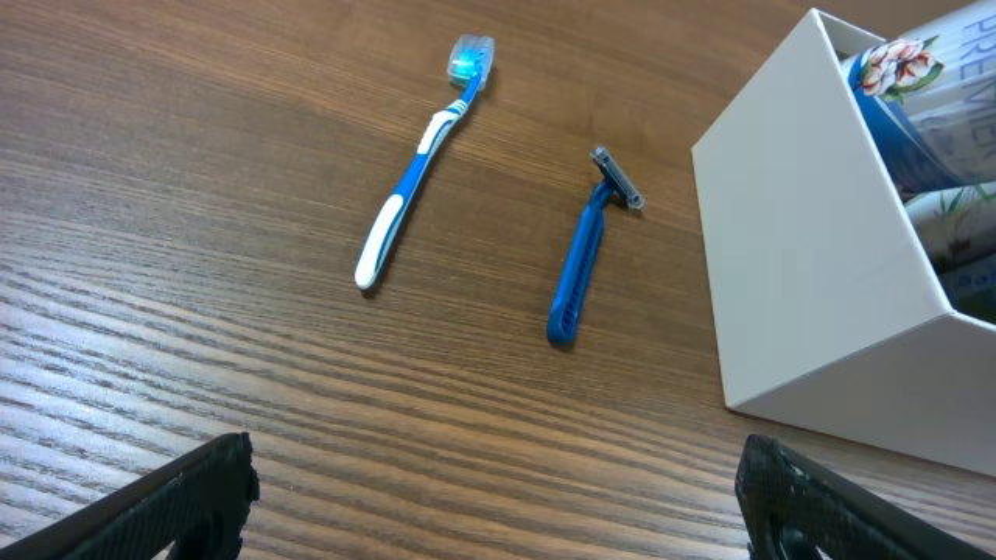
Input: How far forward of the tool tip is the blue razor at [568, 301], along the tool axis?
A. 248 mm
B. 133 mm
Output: B
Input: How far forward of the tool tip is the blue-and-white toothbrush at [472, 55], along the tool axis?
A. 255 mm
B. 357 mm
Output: A
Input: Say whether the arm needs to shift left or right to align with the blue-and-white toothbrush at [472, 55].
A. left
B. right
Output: A
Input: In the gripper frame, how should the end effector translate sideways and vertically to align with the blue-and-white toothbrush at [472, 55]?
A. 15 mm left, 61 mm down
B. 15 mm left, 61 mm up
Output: B
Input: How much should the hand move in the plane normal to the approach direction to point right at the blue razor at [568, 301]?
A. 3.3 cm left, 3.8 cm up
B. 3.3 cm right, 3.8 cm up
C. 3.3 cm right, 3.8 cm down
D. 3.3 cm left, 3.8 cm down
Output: C
